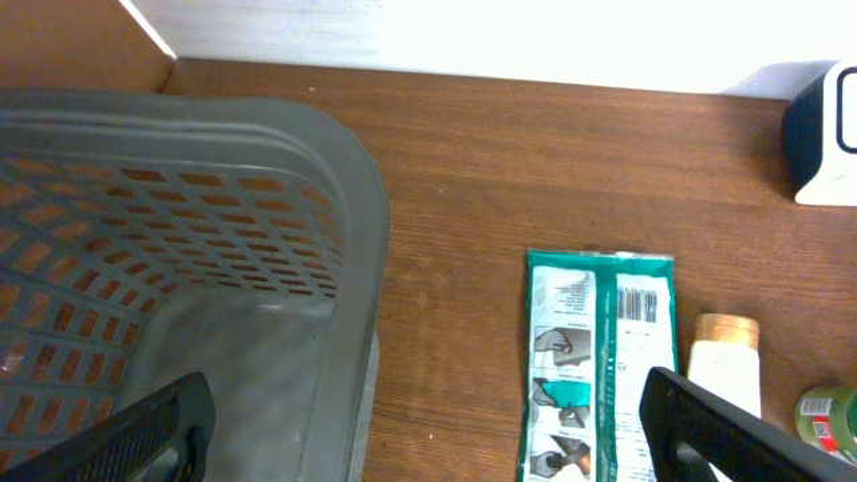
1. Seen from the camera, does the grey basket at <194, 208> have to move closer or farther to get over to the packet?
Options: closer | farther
farther
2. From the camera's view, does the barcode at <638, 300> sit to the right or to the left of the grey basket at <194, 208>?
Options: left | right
right
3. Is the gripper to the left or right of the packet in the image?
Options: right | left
left
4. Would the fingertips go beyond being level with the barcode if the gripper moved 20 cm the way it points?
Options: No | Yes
No
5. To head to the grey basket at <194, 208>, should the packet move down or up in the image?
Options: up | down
up
